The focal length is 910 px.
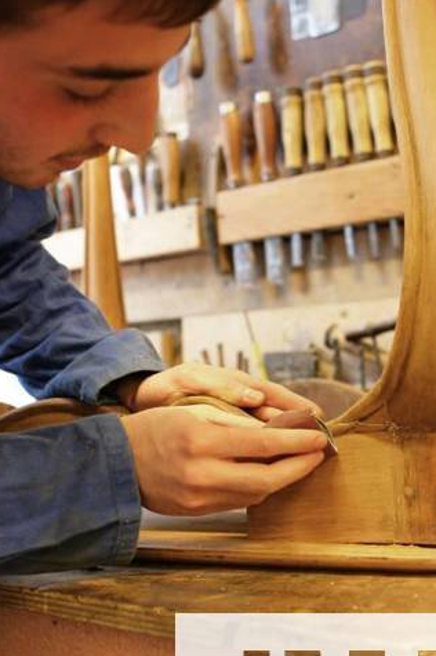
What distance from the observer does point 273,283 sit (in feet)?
6.51

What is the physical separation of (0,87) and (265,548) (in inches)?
17.0

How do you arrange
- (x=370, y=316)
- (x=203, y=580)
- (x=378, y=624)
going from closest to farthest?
1. (x=378, y=624)
2. (x=203, y=580)
3. (x=370, y=316)

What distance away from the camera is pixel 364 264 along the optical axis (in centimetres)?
183

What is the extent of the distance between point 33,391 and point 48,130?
19.1 inches

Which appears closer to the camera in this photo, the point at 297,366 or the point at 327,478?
the point at 327,478

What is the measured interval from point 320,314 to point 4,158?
1.29 meters

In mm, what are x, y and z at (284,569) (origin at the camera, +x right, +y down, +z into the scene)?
(58, 211, 779)

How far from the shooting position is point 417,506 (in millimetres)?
778

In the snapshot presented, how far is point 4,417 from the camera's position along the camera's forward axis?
877 millimetres

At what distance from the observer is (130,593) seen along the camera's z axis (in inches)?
27.3

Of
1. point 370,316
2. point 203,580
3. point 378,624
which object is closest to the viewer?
point 378,624

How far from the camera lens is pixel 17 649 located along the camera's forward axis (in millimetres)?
751

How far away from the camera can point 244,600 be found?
67 cm

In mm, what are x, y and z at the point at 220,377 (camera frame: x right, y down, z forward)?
(2, 48, 875)

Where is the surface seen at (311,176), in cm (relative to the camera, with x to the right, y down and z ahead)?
(19, -30, 185)

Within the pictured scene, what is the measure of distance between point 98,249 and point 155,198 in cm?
55

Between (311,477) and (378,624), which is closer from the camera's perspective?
(378,624)

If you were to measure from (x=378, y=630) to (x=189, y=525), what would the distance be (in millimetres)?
376

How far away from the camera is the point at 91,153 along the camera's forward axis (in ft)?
2.23

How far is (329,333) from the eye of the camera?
180cm

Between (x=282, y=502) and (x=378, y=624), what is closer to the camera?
(x=378, y=624)

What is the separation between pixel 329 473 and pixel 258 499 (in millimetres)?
91
